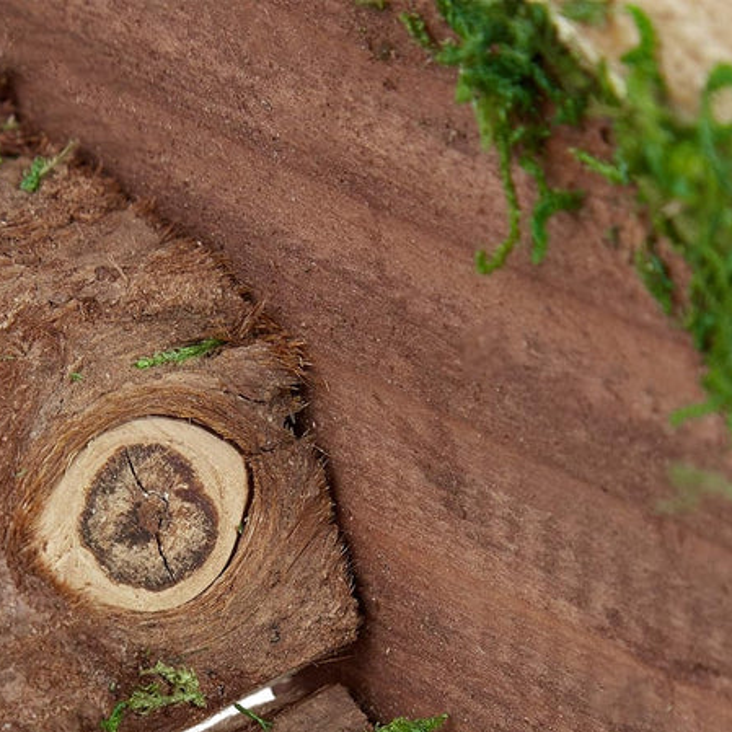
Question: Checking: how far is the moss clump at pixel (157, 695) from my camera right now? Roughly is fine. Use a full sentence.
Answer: In camera coordinates, the moss clump at pixel (157, 695) has a depth of 15 centimeters.

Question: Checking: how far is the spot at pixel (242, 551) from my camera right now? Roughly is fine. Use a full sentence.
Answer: In camera coordinates, the spot at pixel (242, 551) has a depth of 15 centimeters.

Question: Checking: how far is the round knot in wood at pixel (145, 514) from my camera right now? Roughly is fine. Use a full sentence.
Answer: In camera coordinates, the round knot in wood at pixel (145, 514) has a depth of 14 centimeters.

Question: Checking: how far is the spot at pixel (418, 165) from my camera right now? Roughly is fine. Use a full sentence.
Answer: In camera coordinates, the spot at pixel (418, 165) has a depth of 14 centimeters.

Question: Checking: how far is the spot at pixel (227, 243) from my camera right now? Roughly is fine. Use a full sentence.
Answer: In camera coordinates, the spot at pixel (227, 243) has a depth of 15 centimeters.

